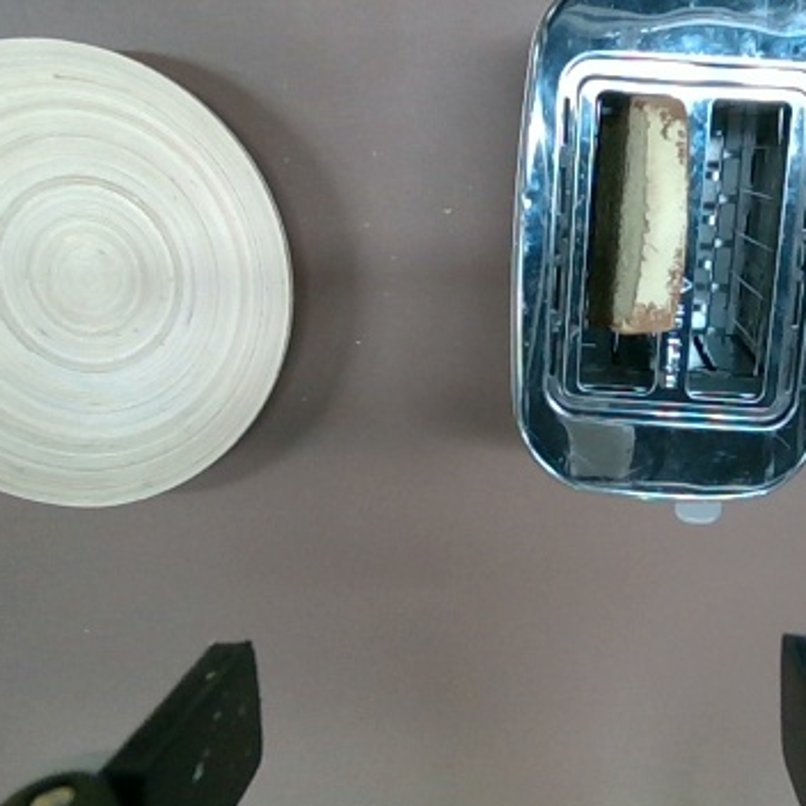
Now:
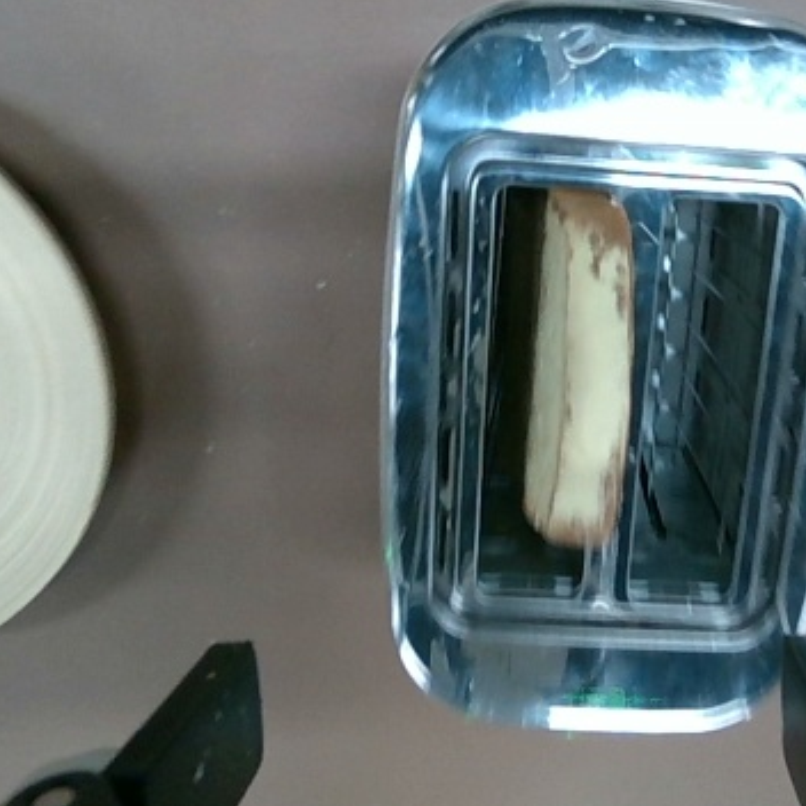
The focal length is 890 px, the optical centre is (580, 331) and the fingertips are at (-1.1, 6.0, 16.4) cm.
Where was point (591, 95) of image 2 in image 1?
[661, 28]
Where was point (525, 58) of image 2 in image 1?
[616, 4]
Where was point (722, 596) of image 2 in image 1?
[756, 400]
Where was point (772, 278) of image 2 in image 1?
[788, 156]
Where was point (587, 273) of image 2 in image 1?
[659, 135]
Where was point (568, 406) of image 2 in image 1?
[647, 222]
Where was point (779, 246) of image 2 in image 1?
[792, 133]
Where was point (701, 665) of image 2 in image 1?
[742, 448]
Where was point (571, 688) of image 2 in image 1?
[646, 462]
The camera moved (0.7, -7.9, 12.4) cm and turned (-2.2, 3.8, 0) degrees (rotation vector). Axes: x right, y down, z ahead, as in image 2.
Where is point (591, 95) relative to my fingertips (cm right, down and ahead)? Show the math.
Match in image 1: (661, 28)
Lens distortion: small
With the camera's turn undone = (661, 28) rotated by (2.2, -3.8, 0) degrees = (602, -9)
Shift in y = -9 - 95 = -104 px
Pixels from centre = -9 - 331 = -340 px
Depth = (focal length * move down - pixels from centre * move ahead) / shift = (890 * (-7.9) - (-340) * 12.4) / (-104) = (-7031 - (-4216)) / (-104) = -2815 / (-104) = 27.1 cm
Right of the camera = (x - centre x) * depth / focal length = (591 - 580) * 27.1 / 890 = 0.3 cm
Down from the camera = (y - centre y) * depth / focal length = (95 - 331) * 27.1 / 890 = -7.2 cm
Offset = (right, down, depth) - fingertips = (0.3, -7.2, 27.1) - (-1.1, 6.0, 16.4) = (1.4, -13.2, 10.7) cm
If I closed now, would that point be between the fingertips? no
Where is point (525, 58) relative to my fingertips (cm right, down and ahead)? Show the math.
Match in image 1: (616, 4)
Lens distortion: small
With the camera's turn undone = (616, 4) rotated by (2.2, -3.8, 0) degrees = (557, -35)
Shift in y = -35 - 58 = -93 px
Pixels from centre = -35 - 331 = -366 px
Depth = (focal length * move down - pixels from centre * move ahead) / shift = (890 * (-7.9) - (-366) * 12.4) / (-93) = (-7031 - (-4538.4)) / (-93) = -2492.6 / (-93) = 26.8 cm
Right of the camera = (x - centre x) * depth / focal length = (525 - 580) * 26.8 / 890 = -1.7 cm
Down from the camera = (y - centre y) * depth / focal length = (58 - 331) * 26.8 / 890 = -8.2 cm
Offset = (right, down, depth) - fingertips = (-1.7, -8.2, 26.8) - (-1.1, 6.0, 16.4) = (-0.6, -14.2, 10.4) cm
If I closed now, would that point be between the fingertips? no
